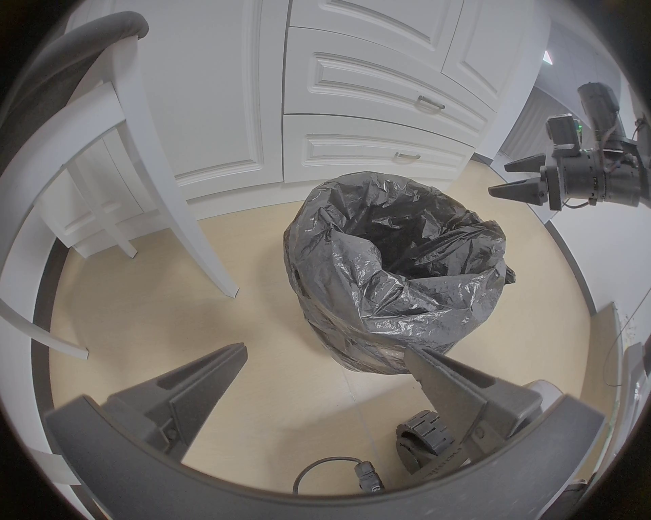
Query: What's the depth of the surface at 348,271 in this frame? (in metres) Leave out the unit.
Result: 0.114
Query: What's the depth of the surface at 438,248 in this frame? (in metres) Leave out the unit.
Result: 0.204
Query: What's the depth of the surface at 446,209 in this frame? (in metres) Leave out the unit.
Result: 0.211
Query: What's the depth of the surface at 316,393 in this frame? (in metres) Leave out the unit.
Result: 0.270
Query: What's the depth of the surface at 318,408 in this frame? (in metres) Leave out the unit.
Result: 0.255
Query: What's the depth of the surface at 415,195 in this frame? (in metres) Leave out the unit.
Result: 0.224
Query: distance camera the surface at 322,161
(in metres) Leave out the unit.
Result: 0.434
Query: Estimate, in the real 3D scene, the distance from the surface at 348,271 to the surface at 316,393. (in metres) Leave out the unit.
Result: 0.284
